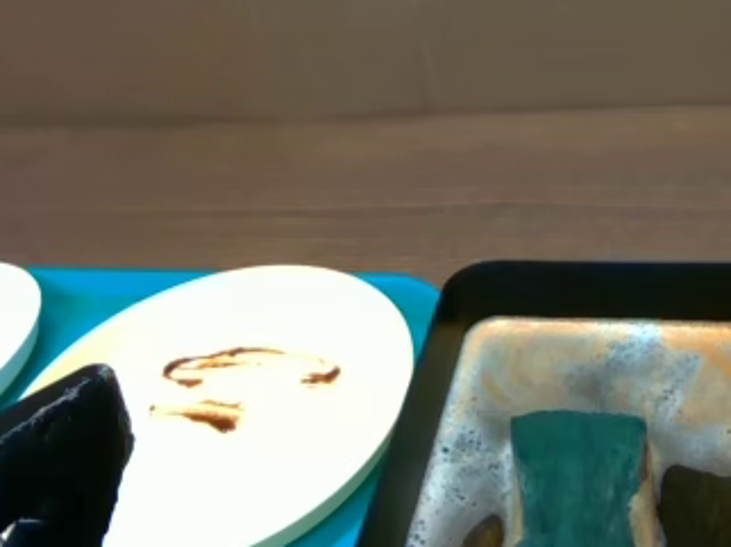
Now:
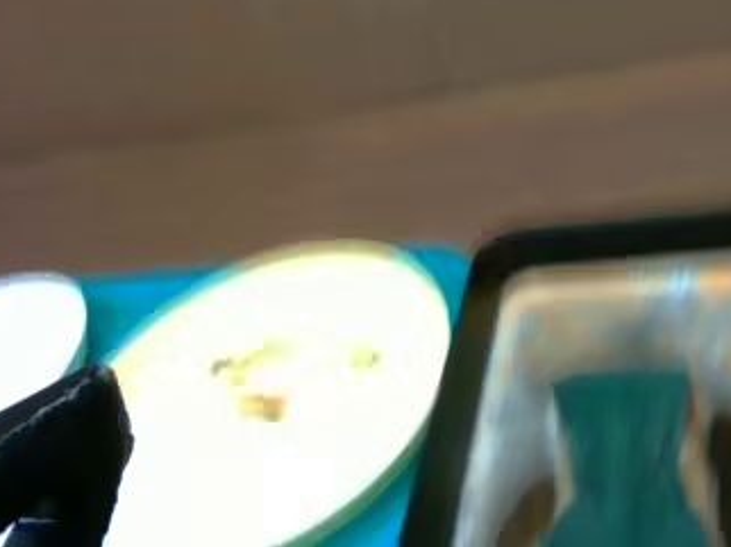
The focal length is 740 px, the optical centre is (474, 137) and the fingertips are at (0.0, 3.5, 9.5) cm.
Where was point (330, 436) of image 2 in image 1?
[284, 451]
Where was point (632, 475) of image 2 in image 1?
[584, 516]
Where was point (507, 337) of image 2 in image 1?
[469, 367]
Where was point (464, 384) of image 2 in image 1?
[424, 412]
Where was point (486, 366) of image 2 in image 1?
[448, 395]
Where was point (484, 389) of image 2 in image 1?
[443, 419]
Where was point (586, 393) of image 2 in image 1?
[544, 430]
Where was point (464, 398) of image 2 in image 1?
[423, 426]
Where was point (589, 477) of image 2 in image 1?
[540, 516]
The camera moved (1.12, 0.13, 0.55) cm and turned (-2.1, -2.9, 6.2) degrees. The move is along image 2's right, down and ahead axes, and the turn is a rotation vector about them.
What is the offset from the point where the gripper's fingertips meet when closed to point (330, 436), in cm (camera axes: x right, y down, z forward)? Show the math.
Match in image 1: (284, 451)
Lens distortion: small
With the camera's turn undone = (284, 451) rotated by (2.1, 2.9, -6.2) degrees = (358, 433)
Shift in x = 358 − 330 = 28 px
Pixels from centre = 358 − 474 = -116 px
Depth = (focal length × move right − pixels from centre × move ahead) ÷ shift = (740 × 1.12 − (-116) × 0.55) ÷ 28 = (828.8 − (-63.8)) ÷ 28 = 892.6 ÷ 28 = 31.9 cm
Right of the camera = (x − centre x) × depth ÷ focal length = (330 − 474) × 31.9 ÷ 740 = -6.2 cm
Down from the camera = (y − centre y) × depth ÷ focal length = (436 − 137) × 31.9 ÷ 740 = 12.9 cm
From the fingertips = (right, down, depth) − fingertips = (-6.2, 12.9, 31.9) − (0.0, 3.5, 9.5) = (-6.2, 9.4, 22.4) cm
Would closing now pinch that exact spot? no
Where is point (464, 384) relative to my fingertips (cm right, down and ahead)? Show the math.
Match in image 1: (424, 412)
Lens distortion: small
With the camera's turn undone = (424, 412) rotated by (2.1, 2.9, -6.2) degrees = (490, 383)
Shift in x = 490 − 464 = 26 px
Pixels from centre = 490 − 474 = 16 px
Depth = (focal length × move right − pixels from centre × move ahead) ÷ shift = (740 × 1.12 − 16 × 0.55) ÷ 26 = (828.8 − 8.8) ÷ 26 = 820 ÷ 26 = 31.5 cm
Right of the camera = (x − centre x) × depth ÷ focal length = (464 − 474) × 31.5 ÷ 740 = -0.4 cm
Down from the camera = (y − centre y) × depth ÷ focal length = (384 − 137) × 31.5 ÷ 740 = 10.5 cm
From the fingertips = (right, down, depth) − fingertips = (-0.4, 10.5, 31.5) − (0.0, 3.5, 9.5) = (-0.4, 7.0, 22.0) cm
Would closing now pinch that exact spot? no
